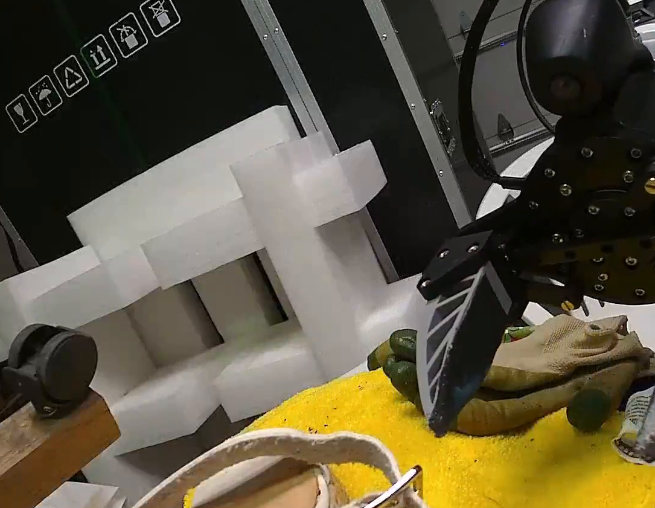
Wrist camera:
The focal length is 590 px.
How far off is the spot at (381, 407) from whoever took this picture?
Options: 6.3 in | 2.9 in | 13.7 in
13.7 in
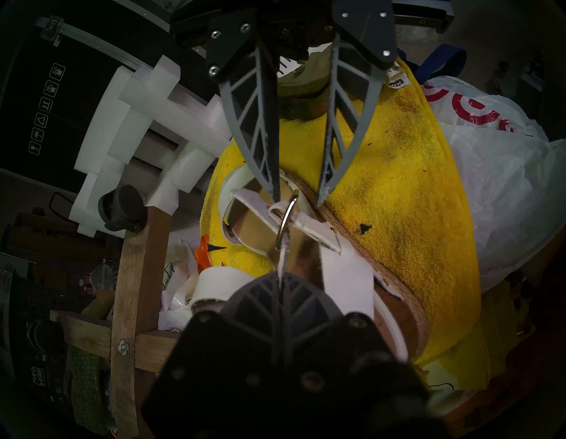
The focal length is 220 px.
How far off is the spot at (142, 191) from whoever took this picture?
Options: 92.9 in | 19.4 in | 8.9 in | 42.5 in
42.5 in
